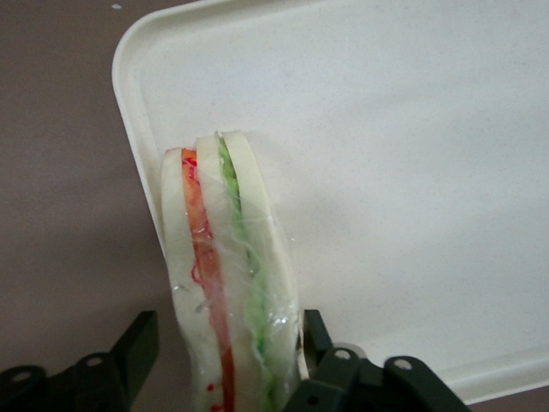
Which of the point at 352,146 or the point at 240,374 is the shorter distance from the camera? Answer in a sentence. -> The point at 240,374 is the nearer one.
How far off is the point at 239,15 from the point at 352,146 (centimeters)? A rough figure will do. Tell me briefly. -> About 10 centimetres, straight-line.
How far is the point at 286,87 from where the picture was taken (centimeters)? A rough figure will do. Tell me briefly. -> About 19 centimetres.
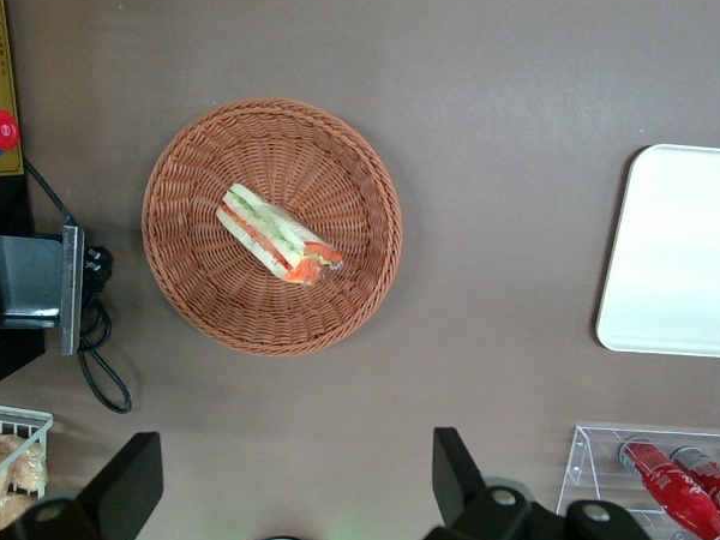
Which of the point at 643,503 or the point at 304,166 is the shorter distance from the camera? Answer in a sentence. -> The point at 304,166 is the nearer one.
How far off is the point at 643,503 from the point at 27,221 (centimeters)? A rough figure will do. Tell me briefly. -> About 92 centimetres, straight-line.
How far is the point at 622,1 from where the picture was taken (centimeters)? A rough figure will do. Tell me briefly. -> About 51 centimetres.
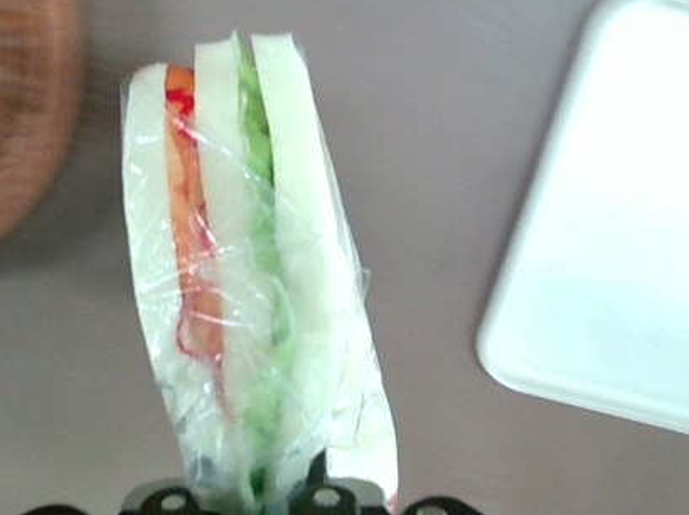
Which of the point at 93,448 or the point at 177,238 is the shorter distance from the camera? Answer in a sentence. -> The point at 177,238 is the nearer one.
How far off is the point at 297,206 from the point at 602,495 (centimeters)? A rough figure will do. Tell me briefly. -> About 44 centimetres, straight-line.
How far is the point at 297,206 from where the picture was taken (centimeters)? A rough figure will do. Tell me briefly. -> About 13 centimetres.
